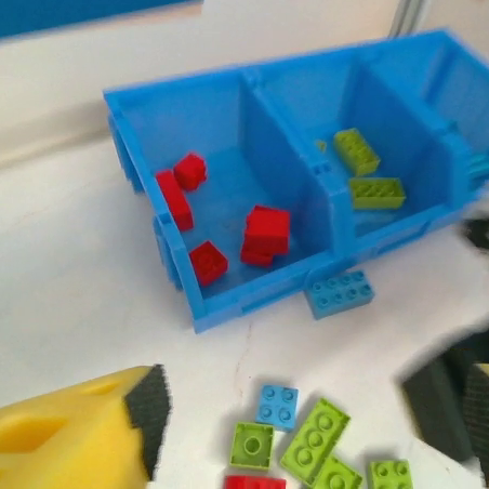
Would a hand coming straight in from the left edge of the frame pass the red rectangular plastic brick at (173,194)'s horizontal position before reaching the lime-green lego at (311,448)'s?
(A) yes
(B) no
(A)
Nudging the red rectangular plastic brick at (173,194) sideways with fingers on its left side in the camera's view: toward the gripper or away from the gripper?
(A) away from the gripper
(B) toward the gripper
(B)
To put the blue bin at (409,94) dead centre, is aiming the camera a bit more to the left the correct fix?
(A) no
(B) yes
(A)
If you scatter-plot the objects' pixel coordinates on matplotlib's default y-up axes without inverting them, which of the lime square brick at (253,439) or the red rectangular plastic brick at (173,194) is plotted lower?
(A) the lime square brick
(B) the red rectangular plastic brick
(B)
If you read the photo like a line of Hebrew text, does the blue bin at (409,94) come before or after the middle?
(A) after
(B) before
(B)
